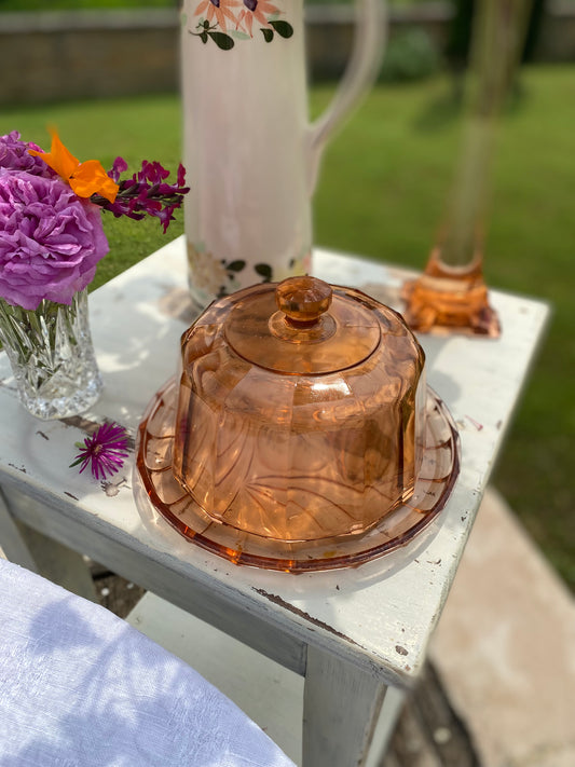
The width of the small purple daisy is 0.043 metres.
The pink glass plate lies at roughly 0.568 metres from the camera.
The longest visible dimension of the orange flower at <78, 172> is 0.059 metres.
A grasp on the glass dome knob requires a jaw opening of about 0.034 metres.
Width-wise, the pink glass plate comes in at 0.190 metres.
